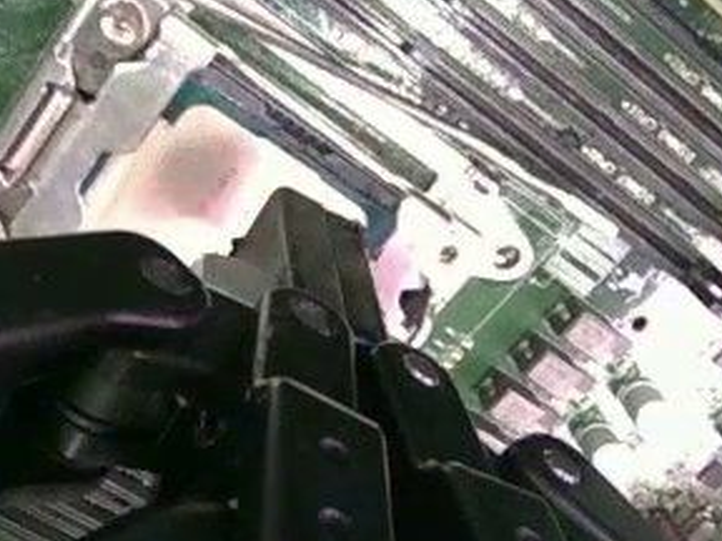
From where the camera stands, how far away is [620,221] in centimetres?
19.1

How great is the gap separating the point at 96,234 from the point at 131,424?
0.86 inches

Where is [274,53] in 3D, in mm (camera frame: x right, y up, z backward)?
(-15, 36, -167)

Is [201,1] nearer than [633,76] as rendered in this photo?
Yes

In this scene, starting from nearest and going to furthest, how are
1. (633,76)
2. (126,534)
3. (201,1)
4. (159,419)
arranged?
(126,534), (159,419), (201,1), (633,76)

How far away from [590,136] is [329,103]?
1.85 inches

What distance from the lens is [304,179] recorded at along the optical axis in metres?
0.171

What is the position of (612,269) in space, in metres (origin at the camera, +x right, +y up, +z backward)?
(0.047, 0.000, -0.197)

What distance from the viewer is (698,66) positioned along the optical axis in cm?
18.0

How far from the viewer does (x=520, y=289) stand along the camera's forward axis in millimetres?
196

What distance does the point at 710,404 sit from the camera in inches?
8.46

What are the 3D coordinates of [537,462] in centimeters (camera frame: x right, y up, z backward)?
(2.1, -2.3, -12.1)

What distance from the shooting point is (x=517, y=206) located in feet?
0.615

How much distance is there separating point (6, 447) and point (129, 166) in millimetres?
74

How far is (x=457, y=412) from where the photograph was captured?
0.123 meters

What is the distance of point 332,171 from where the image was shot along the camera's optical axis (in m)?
0.176

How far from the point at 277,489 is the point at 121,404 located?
31 millimetres

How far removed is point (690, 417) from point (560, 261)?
0.049m

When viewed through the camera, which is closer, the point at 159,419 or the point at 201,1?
the point at 159,419

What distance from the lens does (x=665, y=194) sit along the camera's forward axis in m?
0.190

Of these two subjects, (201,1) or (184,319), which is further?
(201,1)

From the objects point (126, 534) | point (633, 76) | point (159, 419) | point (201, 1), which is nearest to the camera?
point (126, 534)

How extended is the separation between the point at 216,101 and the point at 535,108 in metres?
0.056
